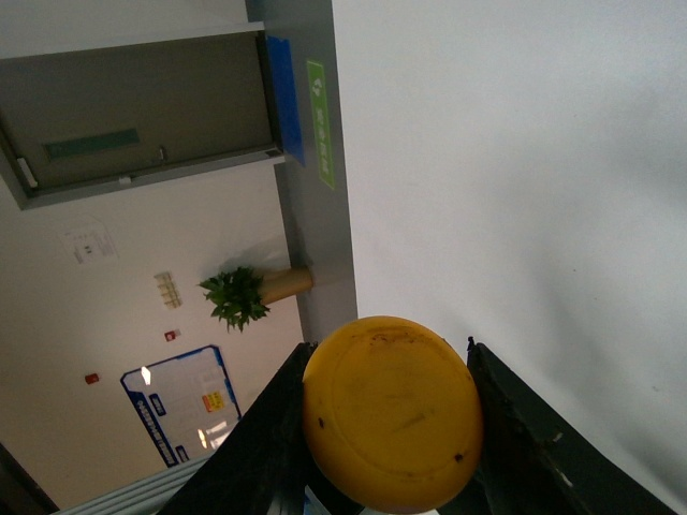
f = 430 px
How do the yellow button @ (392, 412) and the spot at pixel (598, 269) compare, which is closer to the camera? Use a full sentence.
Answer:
Of the yellow button @ (392, 412) and the spot at pixel (598, 269), nearest the camera position is the yellow button @ (392, 412).
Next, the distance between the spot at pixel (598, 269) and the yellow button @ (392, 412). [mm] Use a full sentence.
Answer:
From the spot at pixel (598, 269) to the yellow button @ (392, 412) it is 154 millimeters.
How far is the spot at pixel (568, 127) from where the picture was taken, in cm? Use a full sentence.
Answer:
The estimated depth of the spot at pixel (568, 127) from the camera is 18.1 centimeters.
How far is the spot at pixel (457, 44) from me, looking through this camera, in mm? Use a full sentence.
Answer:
The spot at pixel (457, 44) appears at a camera distance of 229 millimeters.
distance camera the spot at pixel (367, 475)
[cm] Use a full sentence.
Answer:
Looking through the camera, the spot at pixel (367, 475) is about 7.2 centimeters away.
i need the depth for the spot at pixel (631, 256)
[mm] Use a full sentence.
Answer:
The z-distance from the camera to the spot at pixel (631, 256) is 172 millimeters.
